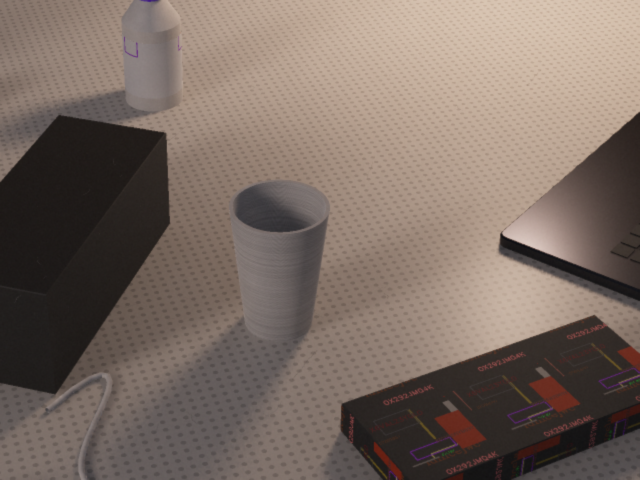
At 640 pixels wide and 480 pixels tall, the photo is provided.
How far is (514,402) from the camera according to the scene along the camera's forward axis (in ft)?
3.822

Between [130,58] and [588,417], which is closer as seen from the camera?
[588,417]

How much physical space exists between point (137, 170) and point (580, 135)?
493 mm

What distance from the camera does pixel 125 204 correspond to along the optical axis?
1.283 meters

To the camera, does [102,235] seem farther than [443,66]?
No

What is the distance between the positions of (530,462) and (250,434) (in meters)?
0.211

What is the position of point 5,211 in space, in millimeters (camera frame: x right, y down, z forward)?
(-253, -23, 1242)

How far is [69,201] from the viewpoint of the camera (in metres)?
1.256

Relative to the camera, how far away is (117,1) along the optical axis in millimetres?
1793

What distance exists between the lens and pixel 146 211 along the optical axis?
52.66 inches

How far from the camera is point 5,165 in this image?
1486 mm

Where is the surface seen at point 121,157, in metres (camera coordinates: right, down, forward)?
(-0.169, -0.070, 1.316)

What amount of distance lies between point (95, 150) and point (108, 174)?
0.042 meters

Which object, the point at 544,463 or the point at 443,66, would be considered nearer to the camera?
the point at 544,463

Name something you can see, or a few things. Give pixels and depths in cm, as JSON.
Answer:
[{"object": "cup", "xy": [279, 257], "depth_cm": 120.8}]

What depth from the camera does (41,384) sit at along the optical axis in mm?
1201

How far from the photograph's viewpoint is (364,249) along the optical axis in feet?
4.528

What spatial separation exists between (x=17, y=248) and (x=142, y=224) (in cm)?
15.8
